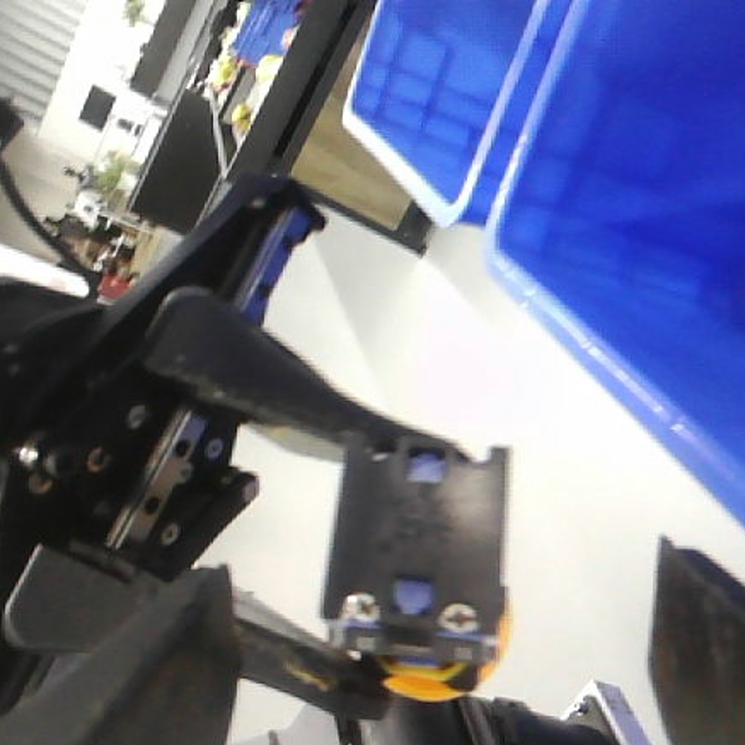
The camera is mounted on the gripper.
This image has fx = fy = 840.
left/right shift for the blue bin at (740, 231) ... Right by 0.177 m
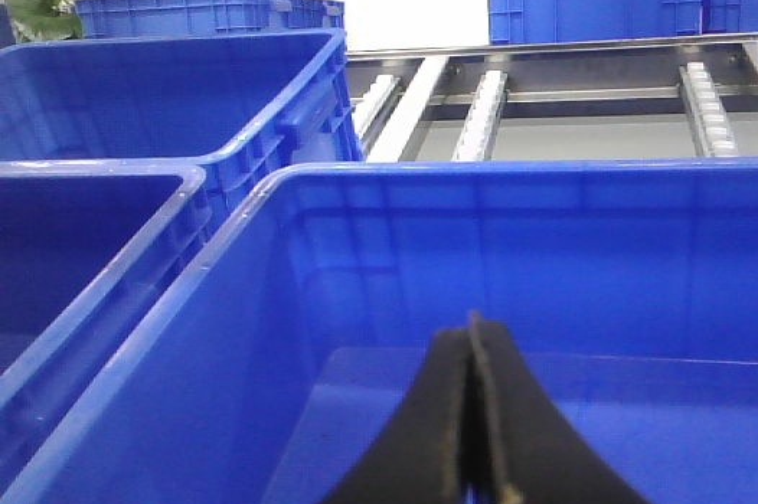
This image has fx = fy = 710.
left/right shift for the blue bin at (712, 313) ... Right by 0.170 m
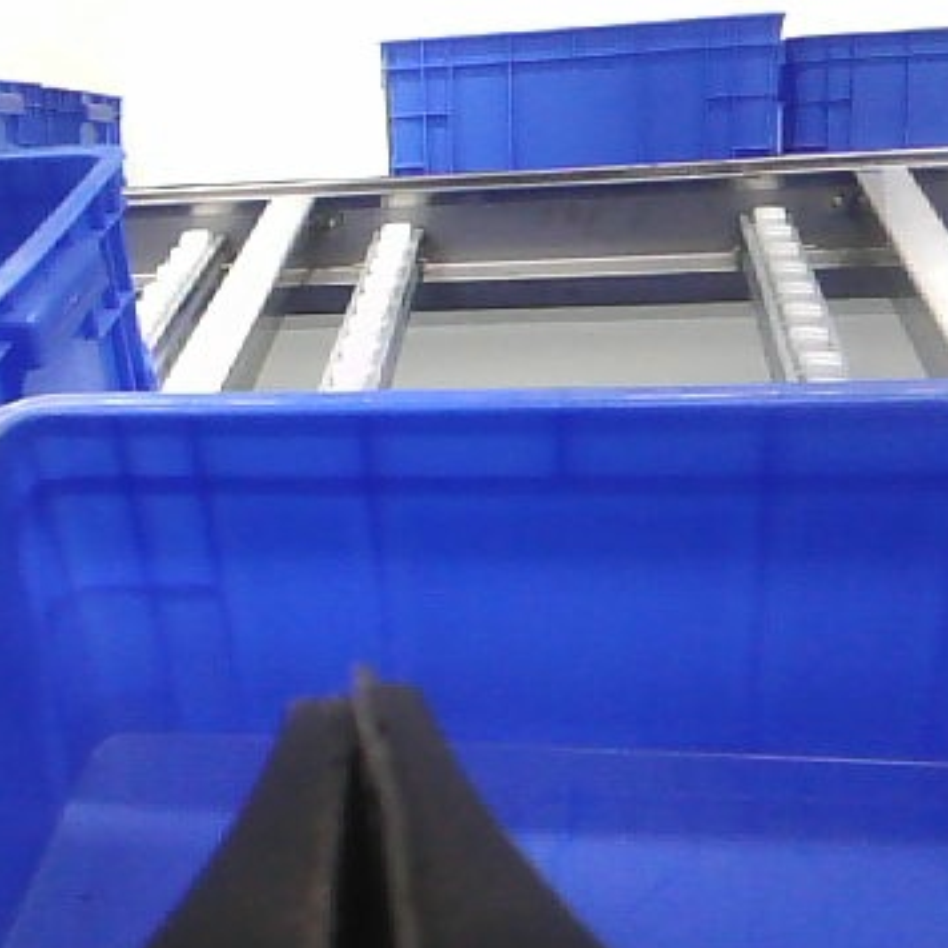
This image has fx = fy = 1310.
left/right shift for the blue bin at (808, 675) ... Right by 0.173 m
